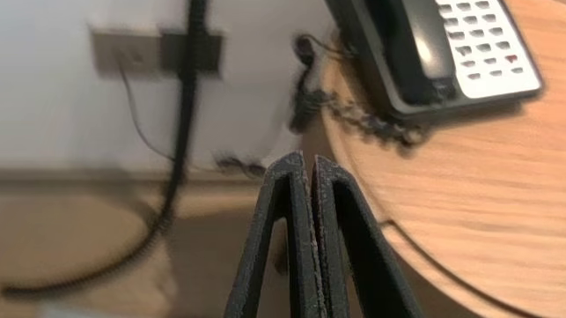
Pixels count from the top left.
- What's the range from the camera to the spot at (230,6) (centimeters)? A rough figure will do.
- That's 69cm.
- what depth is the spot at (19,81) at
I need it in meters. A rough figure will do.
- The camera is 0.76m from the spot at (19,81).
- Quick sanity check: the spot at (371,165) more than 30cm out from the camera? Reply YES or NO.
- YES
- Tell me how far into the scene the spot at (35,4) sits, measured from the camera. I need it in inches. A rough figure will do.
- Roughly 26in.
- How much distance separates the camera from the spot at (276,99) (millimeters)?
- The depth is 856mm.
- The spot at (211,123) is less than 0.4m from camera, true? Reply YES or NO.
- NO
